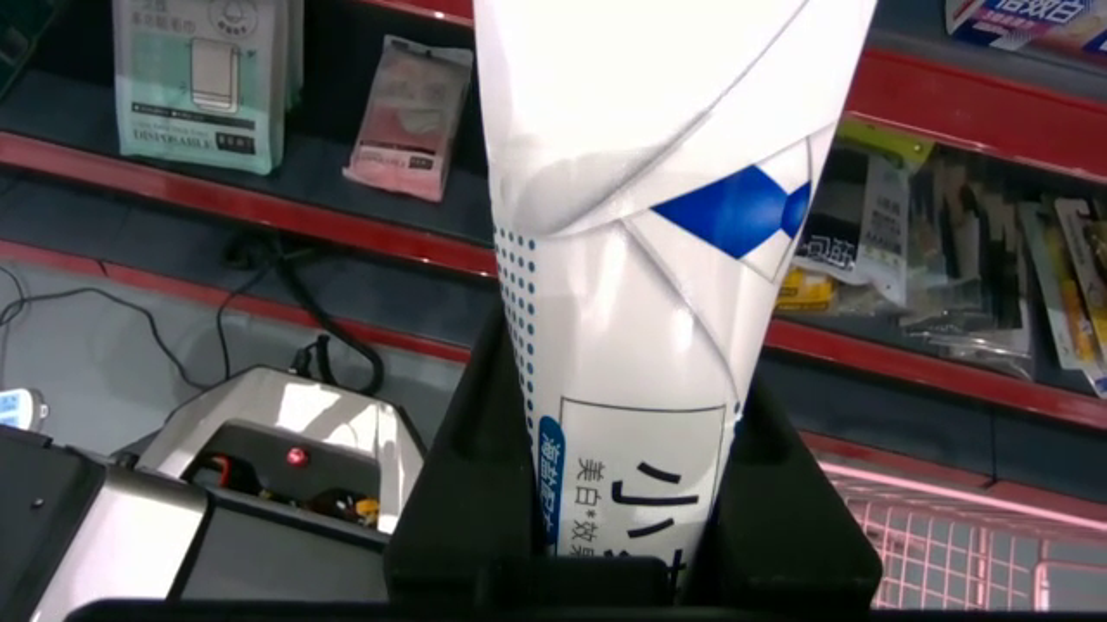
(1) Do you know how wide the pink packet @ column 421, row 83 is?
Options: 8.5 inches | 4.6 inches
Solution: 4.6 inches
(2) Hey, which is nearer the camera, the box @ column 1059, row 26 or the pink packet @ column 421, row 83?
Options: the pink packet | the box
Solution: the box
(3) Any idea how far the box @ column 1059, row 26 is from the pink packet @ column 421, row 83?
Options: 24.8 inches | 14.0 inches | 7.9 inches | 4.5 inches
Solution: 24.8 inches
